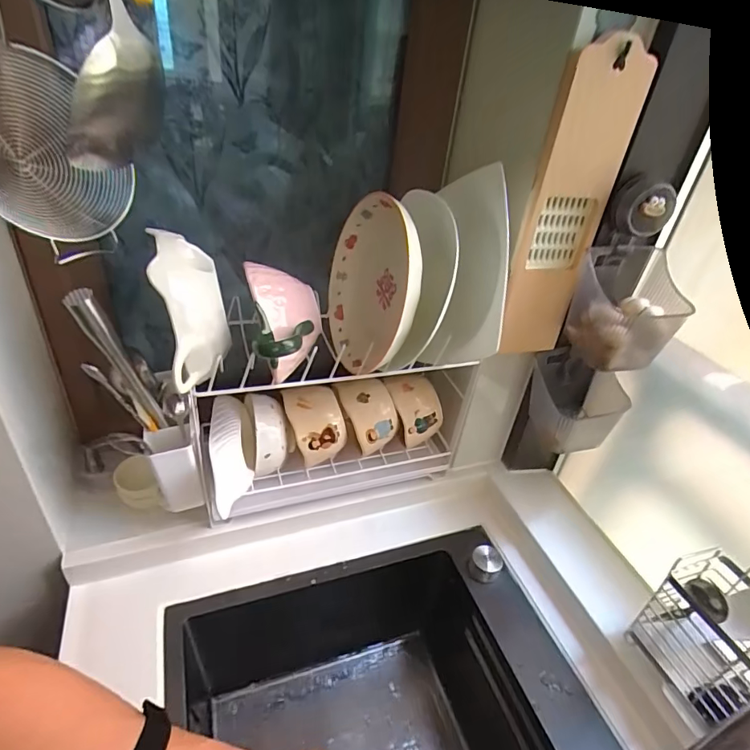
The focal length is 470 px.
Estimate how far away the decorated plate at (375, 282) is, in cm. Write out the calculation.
Opposite edges: (385, 192), (357, 375)
Real size: about 22.0 cm
Apparent size = sqrt((385 - 357)^2 + (375 - 192)^2) = 185 px
Depth = focal length * real size / apparent size = 470 * 22.0 / 185 = 55.9 cm
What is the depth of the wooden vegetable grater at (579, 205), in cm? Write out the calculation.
Opposite edges: (623, 30), (515, 353)
Real size: about 37.6 cm
Apparent size = sqrt((623 - 515)^2 + (353 - 30)^2) = 341 px
Depth = focal length * real size / apparent size = 470 * 37.6 / 341 = 51.8 cm
